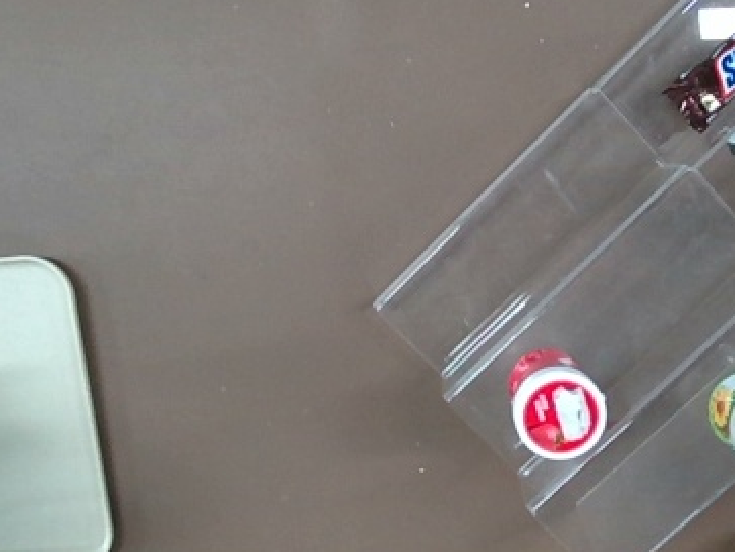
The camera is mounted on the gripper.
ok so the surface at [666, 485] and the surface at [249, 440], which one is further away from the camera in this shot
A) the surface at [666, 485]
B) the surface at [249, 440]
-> B)
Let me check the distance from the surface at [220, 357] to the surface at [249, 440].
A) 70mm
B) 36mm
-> A)
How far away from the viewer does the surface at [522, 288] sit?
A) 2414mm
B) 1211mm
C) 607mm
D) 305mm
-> C)
